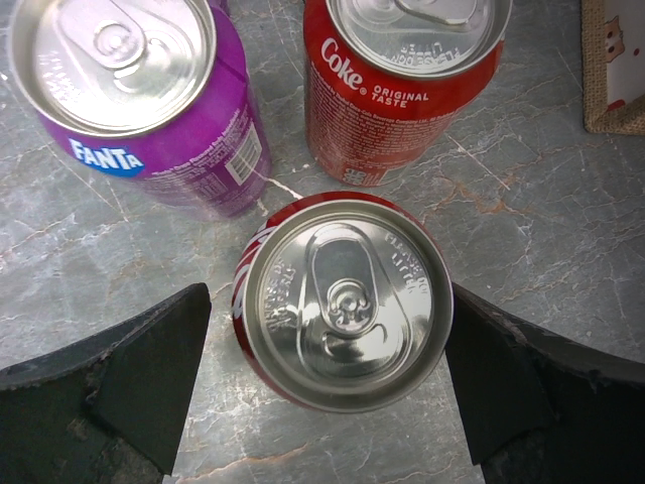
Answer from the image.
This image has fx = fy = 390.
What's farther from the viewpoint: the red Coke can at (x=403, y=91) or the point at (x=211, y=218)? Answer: The point at (x=211, y=218).
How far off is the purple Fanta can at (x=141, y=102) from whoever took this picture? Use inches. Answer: 4.1 inches.
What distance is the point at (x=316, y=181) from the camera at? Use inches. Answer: 8.5 inches.
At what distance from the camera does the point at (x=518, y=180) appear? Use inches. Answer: 8.8 inches.
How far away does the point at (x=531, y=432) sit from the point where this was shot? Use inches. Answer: 3.2 inches.
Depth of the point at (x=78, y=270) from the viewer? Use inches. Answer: 8.1 inches.
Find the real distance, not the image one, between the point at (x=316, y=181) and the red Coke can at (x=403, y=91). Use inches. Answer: 4.3 inches.
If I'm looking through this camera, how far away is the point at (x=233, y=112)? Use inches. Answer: 4.7 inches.
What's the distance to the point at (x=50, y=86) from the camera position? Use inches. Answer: 4.1 inches.
